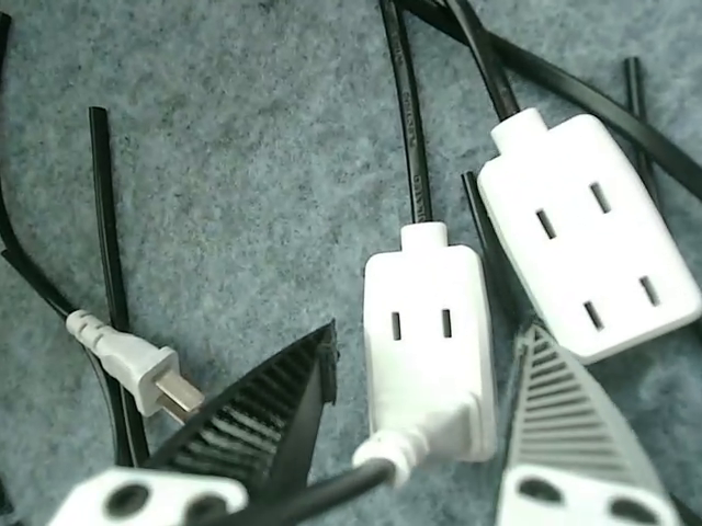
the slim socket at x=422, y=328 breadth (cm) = 2.9
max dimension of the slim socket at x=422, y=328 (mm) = 55
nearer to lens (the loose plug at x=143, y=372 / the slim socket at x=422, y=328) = slim socket
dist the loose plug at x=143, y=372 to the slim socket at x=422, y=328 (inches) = 3.1
